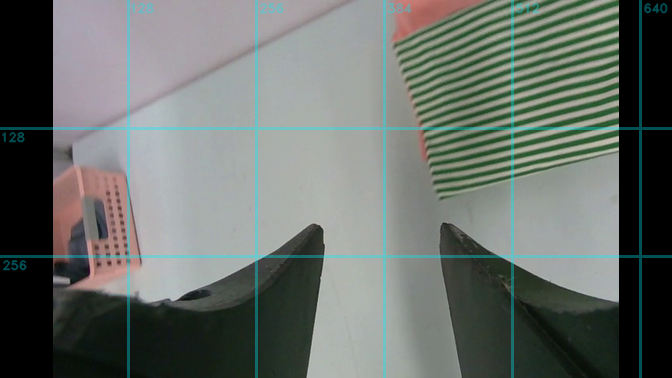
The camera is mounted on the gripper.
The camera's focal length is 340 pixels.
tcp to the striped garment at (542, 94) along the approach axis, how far 0.179 m
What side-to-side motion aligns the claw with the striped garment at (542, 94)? 0.145 m right
